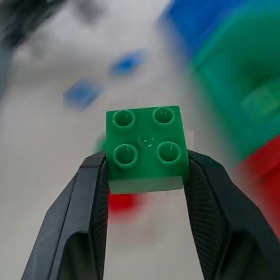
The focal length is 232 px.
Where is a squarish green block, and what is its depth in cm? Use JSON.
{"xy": [147, 146], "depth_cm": 9.3}
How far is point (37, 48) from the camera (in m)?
0.350
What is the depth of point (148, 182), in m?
0.090
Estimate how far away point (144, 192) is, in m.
0.098
